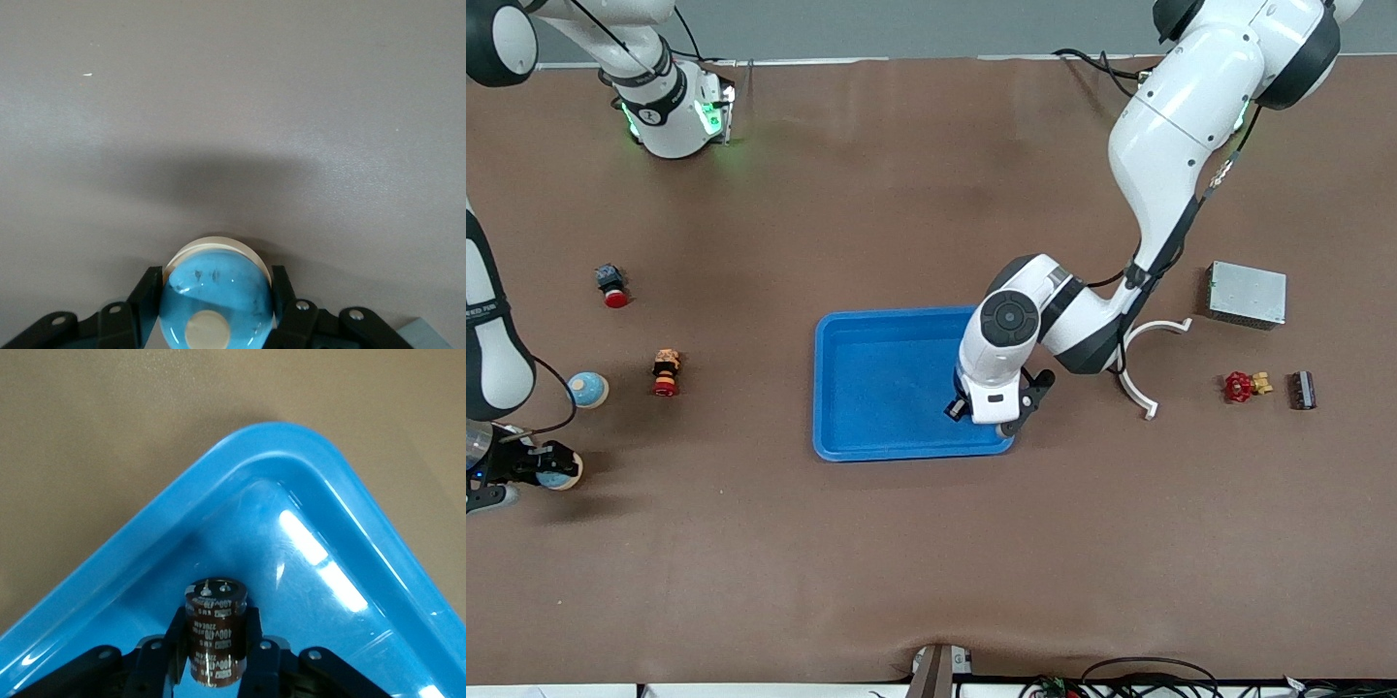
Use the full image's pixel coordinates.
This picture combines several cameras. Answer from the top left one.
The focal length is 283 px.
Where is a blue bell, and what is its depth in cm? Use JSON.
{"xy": [215, 298], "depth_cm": 12.5}
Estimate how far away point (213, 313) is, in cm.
12.1
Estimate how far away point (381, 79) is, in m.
0.165
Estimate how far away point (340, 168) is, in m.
0.169
